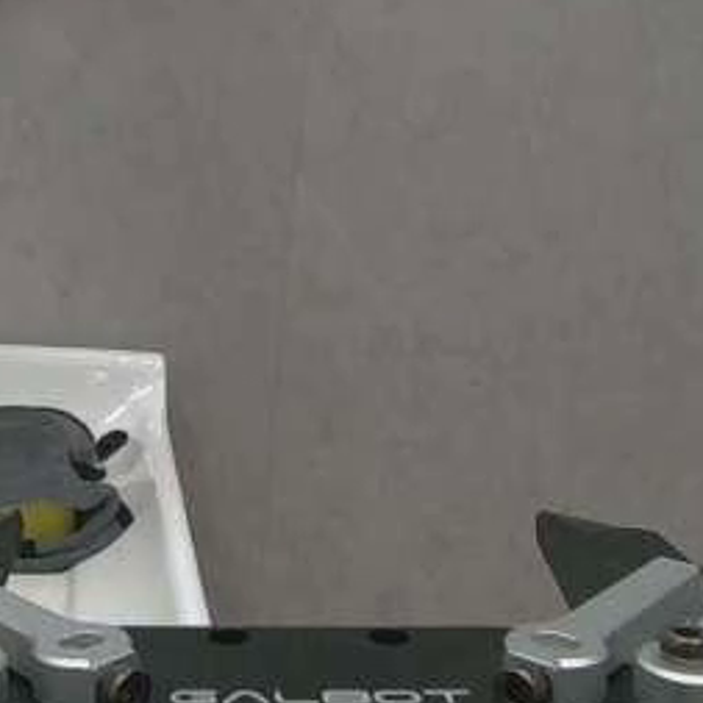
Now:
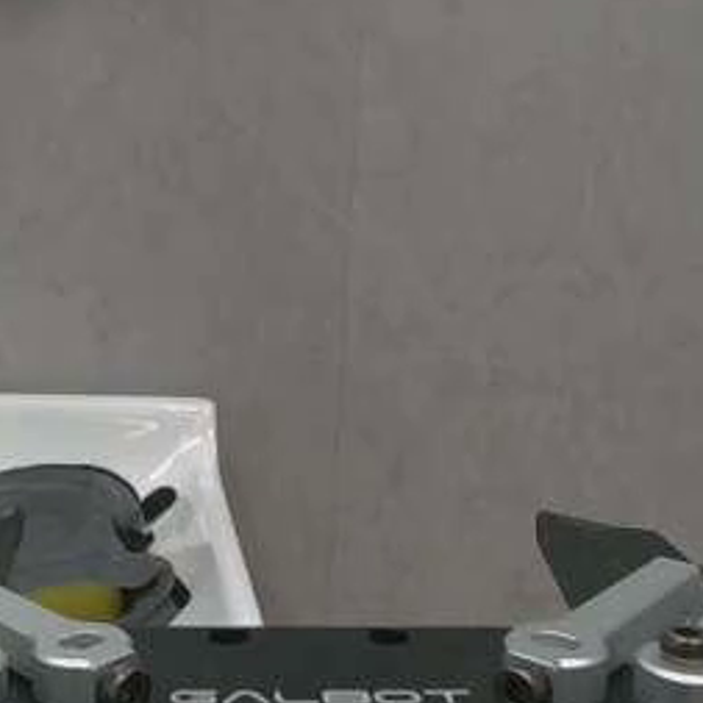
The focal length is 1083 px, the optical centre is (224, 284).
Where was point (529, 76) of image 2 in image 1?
[459, 70]
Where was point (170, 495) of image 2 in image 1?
[122, 438]
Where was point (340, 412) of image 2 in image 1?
[279, 369]
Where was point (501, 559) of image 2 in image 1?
[421, 505]
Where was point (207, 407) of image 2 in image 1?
[158, 360]
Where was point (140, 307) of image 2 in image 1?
[101, 268]
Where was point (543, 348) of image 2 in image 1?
[464, 317]
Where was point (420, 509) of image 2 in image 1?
[350, 458]
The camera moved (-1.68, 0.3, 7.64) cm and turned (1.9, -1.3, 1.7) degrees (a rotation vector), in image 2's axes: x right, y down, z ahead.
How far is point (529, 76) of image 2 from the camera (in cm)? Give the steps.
Match in image 1: (459, 70)
Lens distortion: small
Corrected for the turn = (459, 70) rotated by (-1.9, 1.3, -1.7) degrees = (477, 99)
Disparity in x = 477 - 529 = -52 px
Pixels from centre = 477 - 224 = 253 px
Depth = (focal length * move right - pixels from centre * move ahead) / disparity = (1083 * (-1.68) - 253 * 7.64) / (-52) = (-1819.44 - 1932.92) / (-52) = -3752.36 / (-52) = 72.2 cm
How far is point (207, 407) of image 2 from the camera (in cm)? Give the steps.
Match in image 1: (158, 360)
Lens distortion: small
Corrected for the turn = (158, 360) rotated by (-1.9, 1.3, -1.7) degrees = (185, 398)
Disparity in x = 185 - 207 = -22 px
Pixels from centre = 185 - 224 = -39 px
Depth = (focal length * move right - pixels from centre * move ahead) / disparity = (1083 * (-1.68) - (-39) * 7.64) / (-22) = (-1819.44 - (-297.96)) / (-22) = -1521.48 / (-22) = 69.2 cm
